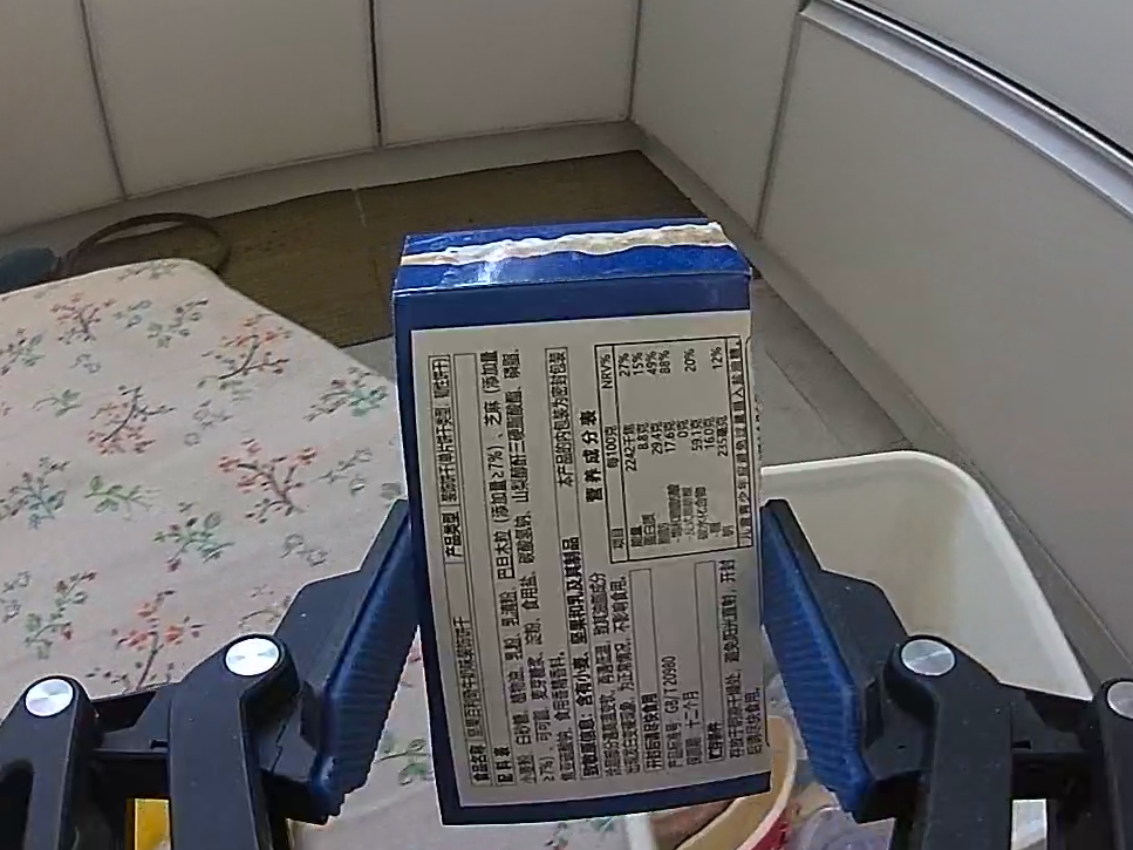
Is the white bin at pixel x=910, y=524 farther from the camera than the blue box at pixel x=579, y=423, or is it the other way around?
white bin
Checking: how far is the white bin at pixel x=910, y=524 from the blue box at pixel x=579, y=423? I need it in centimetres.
34.9
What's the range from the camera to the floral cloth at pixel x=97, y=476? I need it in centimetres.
32.3
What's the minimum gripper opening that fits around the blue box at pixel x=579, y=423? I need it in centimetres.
5.1
